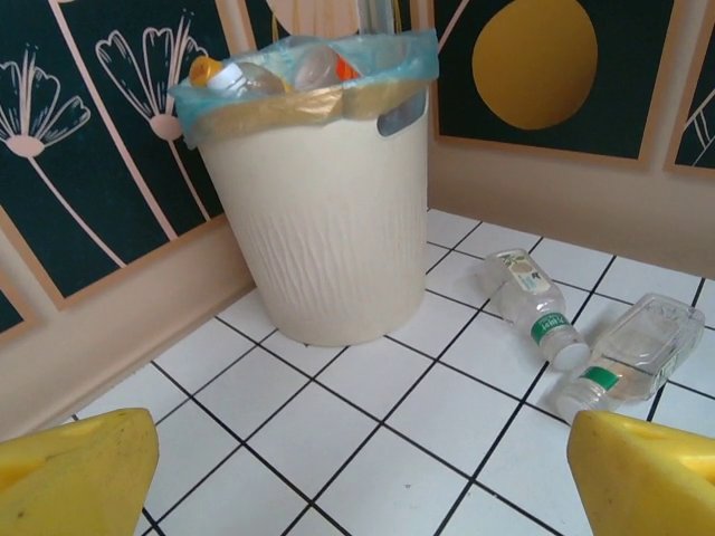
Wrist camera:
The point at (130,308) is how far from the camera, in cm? 57
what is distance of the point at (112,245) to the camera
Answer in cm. 53
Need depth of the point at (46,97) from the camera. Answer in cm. 44
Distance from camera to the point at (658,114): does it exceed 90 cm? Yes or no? no
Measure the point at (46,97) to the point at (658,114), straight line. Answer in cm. 70
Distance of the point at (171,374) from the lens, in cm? 54
